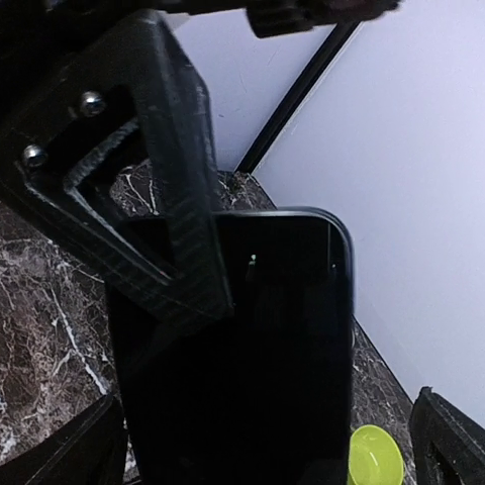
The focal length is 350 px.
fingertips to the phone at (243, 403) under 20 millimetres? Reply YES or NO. YES
